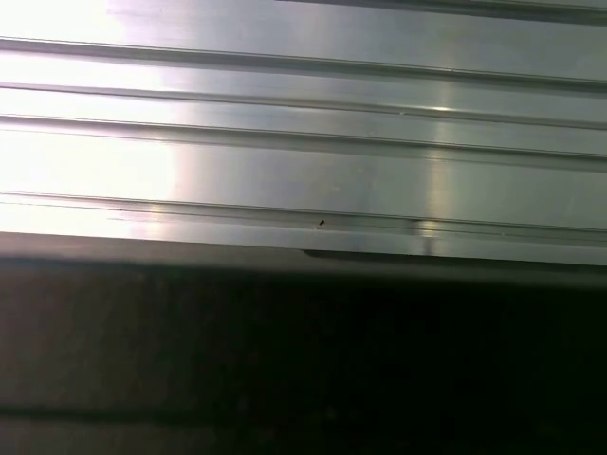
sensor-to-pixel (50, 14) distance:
7.4 inches.
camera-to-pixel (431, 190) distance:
7.8 inches.
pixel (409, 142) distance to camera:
7.7 inches.
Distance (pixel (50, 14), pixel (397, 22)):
6.9 inches.
